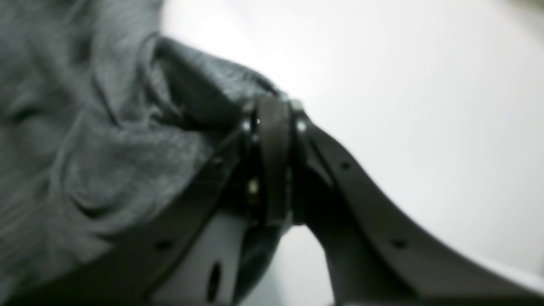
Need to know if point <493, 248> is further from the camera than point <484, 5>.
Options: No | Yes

No

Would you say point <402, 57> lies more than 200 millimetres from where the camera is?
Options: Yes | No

Yes

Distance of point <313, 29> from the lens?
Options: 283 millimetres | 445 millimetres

283 millimetres

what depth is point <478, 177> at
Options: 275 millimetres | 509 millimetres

275 millimetres

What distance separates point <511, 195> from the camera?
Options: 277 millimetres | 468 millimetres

277 millimetres

